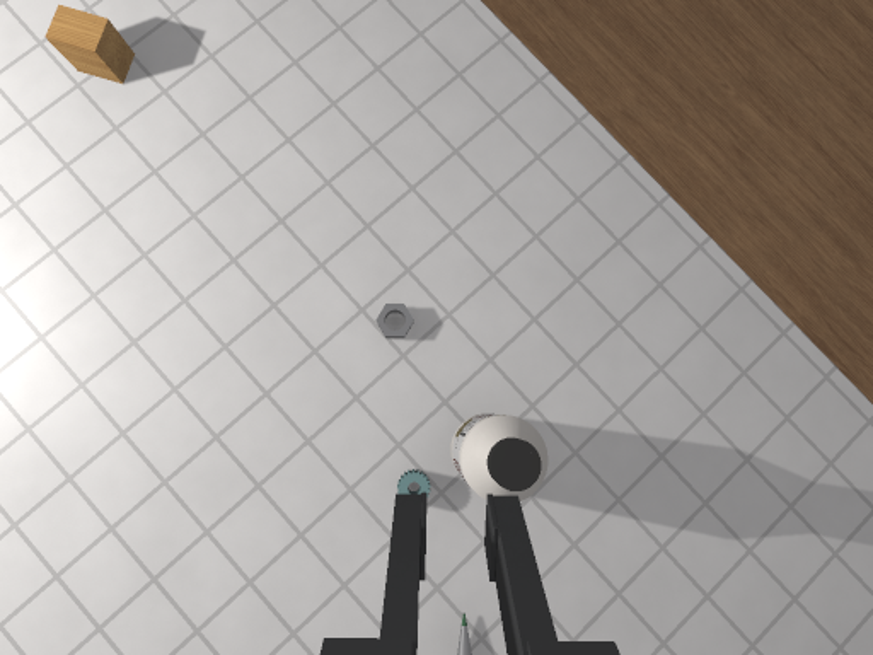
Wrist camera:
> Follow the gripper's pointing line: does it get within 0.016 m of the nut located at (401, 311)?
no
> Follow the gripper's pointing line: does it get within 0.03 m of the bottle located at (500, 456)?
no
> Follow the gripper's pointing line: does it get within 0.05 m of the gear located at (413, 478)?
no
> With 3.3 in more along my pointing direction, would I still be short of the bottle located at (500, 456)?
yes
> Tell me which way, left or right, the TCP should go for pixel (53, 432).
For pixel (53, 432), it's left.
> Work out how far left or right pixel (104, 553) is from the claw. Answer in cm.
Best guess: 25.0 cm to the left.
